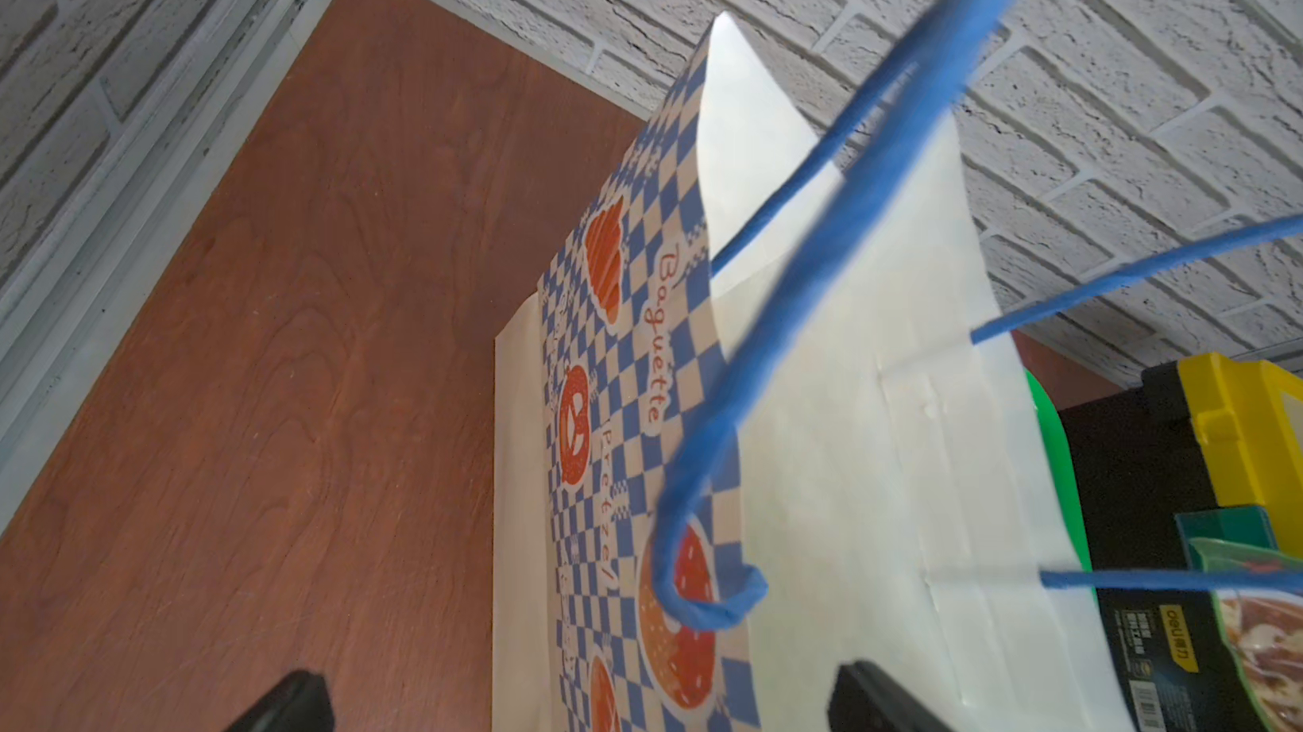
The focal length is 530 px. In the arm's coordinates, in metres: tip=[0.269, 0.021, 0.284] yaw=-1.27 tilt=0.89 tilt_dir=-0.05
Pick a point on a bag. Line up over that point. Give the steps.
Bag: pixel (610, 351)
Going straight down, the gripper lands at: (413, 617)
Gap right in the image ≈ 0.039 m
Gap up in the image ≈ 0.093 m
Image right, in the arm's axes = (cos(yaw), sin(yaw)) = (cos(-1.27), sin(-1.27)) = (0.296, -0.955)
Image up, in the arm's axes = (-sin(yaw), cos(yaw)) = (0.955, 0.296)
Move = gap right × image right + gap up × image up = 0.039 × (0.296, -0.955) + 0.093 × (0.955, 0.296) = (0.100, -0.010) m
Target = tip + move = (0.269, 0.021) + (0.100, -0.010) = (0.369, 0.011) m
Length of the move = √(0.100² + (-0.010)²) = 0.100 m
Already lined up (within 0.02 m)? 0.100 ≥ 0.02, so no
